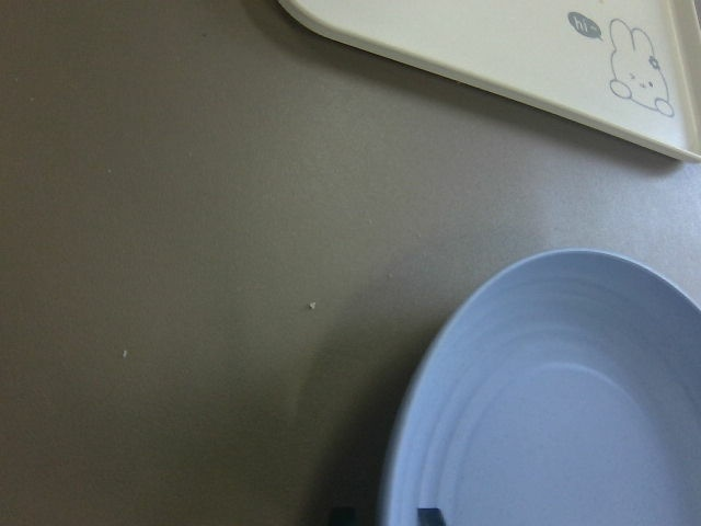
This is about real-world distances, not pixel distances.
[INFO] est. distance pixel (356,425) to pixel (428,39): 18.4 centimeters
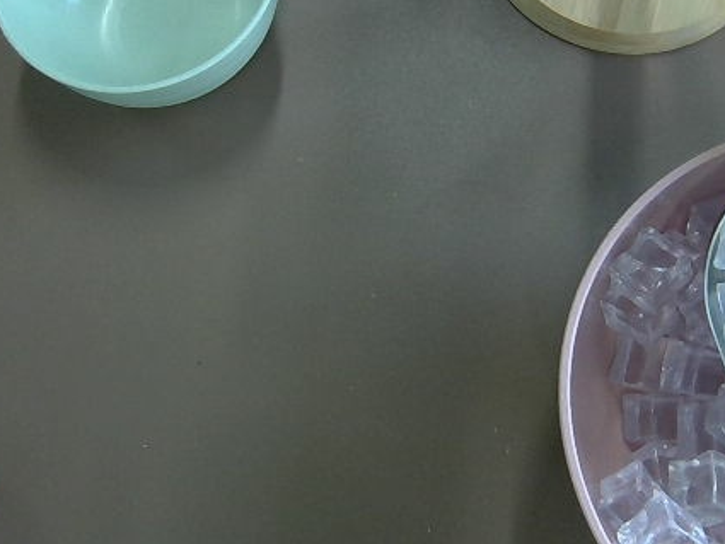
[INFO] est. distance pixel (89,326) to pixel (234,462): 9.6 centimeters
